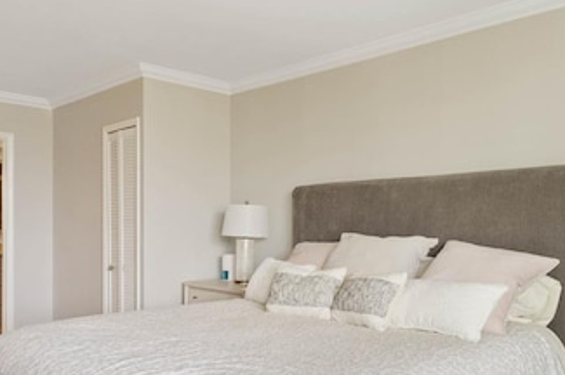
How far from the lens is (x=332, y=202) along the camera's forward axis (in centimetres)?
370

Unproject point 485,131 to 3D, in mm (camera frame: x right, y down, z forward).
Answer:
(1163, -311, 3117)

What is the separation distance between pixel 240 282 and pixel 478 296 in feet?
7.25

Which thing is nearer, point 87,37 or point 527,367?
point 527,367

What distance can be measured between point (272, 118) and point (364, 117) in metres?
0.91

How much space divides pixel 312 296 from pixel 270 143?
187 centimetres

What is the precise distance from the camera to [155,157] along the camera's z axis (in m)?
4.18

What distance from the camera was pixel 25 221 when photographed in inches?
201

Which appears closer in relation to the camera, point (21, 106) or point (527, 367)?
point (527, 367)

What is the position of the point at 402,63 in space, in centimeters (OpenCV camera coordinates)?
(77, -78, 356)

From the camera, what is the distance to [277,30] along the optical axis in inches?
137

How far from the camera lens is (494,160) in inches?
121

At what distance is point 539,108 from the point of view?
2927 mm

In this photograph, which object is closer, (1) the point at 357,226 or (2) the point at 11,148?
(1) the point at 357,226

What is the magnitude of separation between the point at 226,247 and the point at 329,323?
7.11ft

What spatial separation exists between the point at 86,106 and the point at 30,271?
1634mm

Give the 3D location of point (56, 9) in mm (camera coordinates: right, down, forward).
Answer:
(-1260, -978, 3202)

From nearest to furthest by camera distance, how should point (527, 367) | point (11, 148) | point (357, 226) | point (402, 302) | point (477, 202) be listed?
1. point (527, 367)
2. point (402, 302)
3. point (477, 202)
4. point (357, 226)
5. point (11, 148)

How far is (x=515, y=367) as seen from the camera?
78.2 inches

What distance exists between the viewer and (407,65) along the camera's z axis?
139 inches

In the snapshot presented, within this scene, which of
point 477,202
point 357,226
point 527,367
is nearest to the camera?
point 527,367

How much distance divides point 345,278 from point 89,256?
9.01 feet

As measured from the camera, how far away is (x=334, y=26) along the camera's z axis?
3412mm
